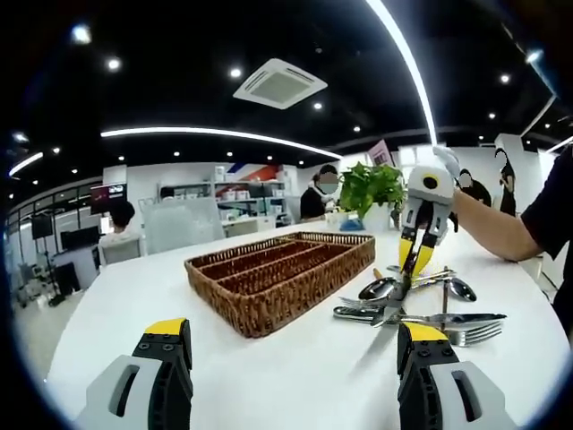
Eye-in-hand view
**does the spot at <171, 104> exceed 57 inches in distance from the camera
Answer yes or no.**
Yes

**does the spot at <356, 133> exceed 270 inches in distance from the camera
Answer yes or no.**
No

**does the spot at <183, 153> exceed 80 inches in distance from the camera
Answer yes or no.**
Yes

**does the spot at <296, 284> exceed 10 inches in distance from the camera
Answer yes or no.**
No

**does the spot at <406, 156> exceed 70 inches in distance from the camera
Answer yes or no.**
Yes

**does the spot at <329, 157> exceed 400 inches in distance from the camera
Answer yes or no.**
No

